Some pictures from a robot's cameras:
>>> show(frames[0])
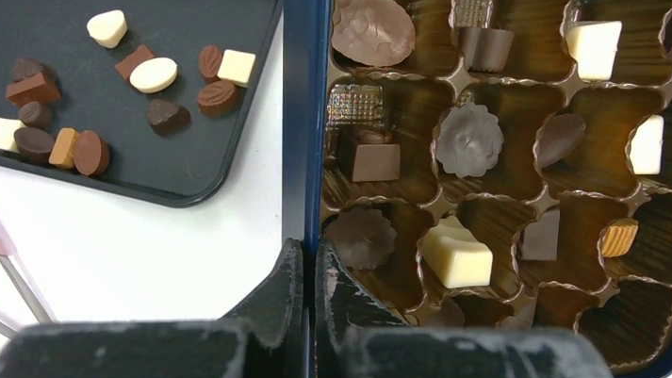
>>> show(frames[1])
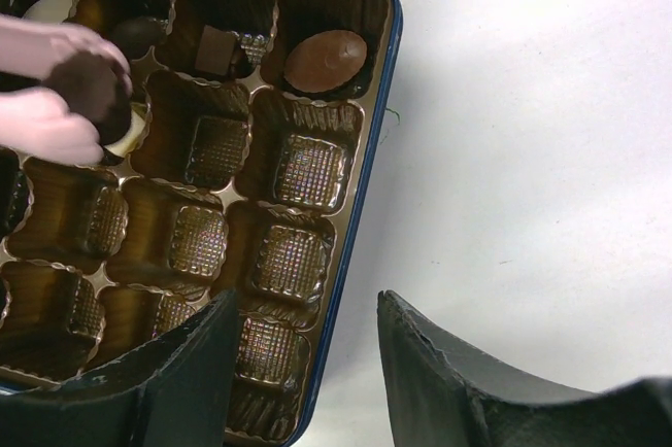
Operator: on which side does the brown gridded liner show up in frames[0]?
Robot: right
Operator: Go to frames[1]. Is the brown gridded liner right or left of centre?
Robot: left
